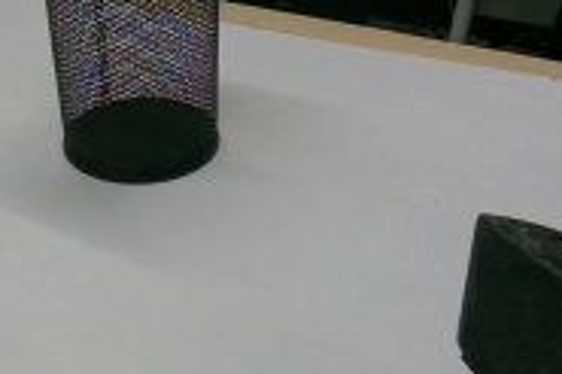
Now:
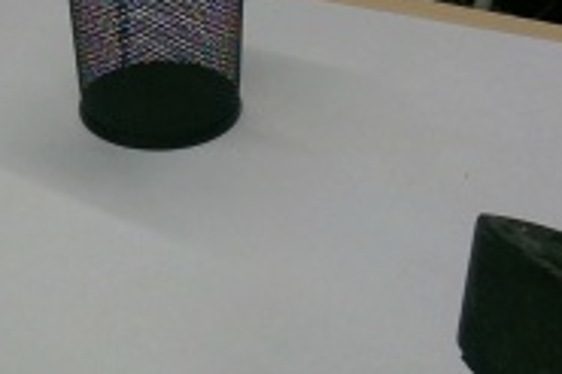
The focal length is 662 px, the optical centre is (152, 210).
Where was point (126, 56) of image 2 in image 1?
[107, 94]
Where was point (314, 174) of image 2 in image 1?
[290, 204]
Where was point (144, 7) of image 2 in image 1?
[123, 47]
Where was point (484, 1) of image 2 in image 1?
[460, 29]
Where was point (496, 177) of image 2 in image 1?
[464, 204]
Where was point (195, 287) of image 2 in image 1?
[177, 315]
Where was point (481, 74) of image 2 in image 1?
[449, 105]
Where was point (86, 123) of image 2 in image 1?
[70, 159]
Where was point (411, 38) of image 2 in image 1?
[382, 70]
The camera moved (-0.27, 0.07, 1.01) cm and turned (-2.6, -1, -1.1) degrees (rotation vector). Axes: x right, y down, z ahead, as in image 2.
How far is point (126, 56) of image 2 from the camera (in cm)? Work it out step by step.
In image 1: (107, 94)
Lens distortion: small
With the camera's turn undone = (107, 94) rotated by (2.6, 1, 1.1) degrees = (121, 62)
Parallax in y = 62 − 56 = 6 px, too small to triangulate
Depth ≈ 28.7 cm
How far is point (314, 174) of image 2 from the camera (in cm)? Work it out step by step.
In image 1: (290, 204)
Lens distortion: small
With the camera's turn undone = (290, 204) rotated by (2.6, 1, 1.1) degrees = (303, 177)
Parallax in x = 303 − 314 = -11 px
Pixels from centre = 303 − 152 = 151 px
Depth = (focal length × move right − pixels from centre × move ahead) ÷ parallax = (662 × (-0.27) − 151 × 1.01) ÷ (-11) = (-178.74 − 152.51) ÷ (-11) = -331.25 ÷ (-11) = 30.1 cm
